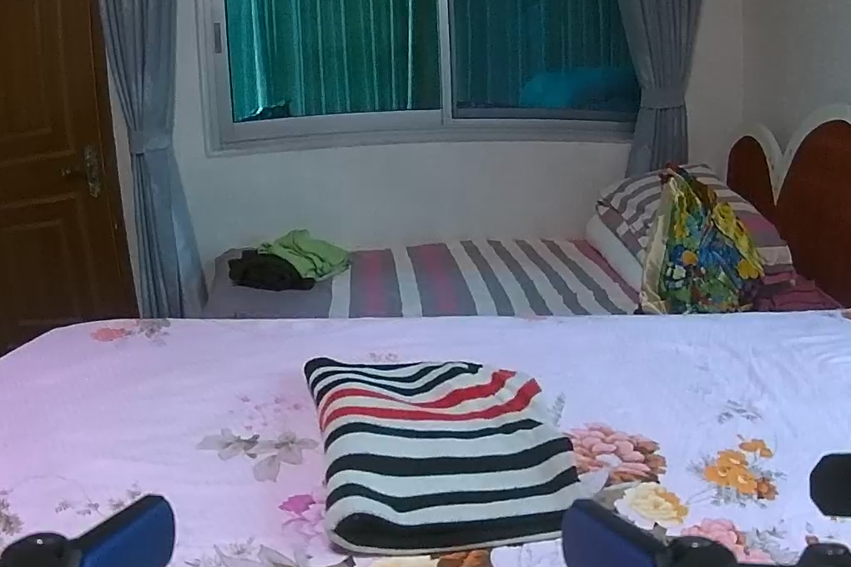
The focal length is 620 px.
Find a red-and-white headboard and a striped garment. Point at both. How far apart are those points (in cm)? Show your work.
Red-and-white headboard: at (838, 189), depth ≈ 147.2 cm
Striped garment: at (444, 457), depth ≈ 51.8 cm
Gap across the image ≈ 150.8 cm
Depth gap = 147.2 − 51.8 = 95.4 cm
Straight-line distance = √(gap across the image² + depth gap²) = √(150.8² + 95.4²) = 178.4 cm
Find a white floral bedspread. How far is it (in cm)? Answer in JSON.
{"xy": [717, 415], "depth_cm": 62.4}
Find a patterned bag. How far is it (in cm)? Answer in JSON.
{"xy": [703, 265], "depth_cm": 159.4}
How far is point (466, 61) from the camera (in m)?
2.12
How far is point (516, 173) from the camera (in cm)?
220.7
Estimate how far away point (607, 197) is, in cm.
208.1
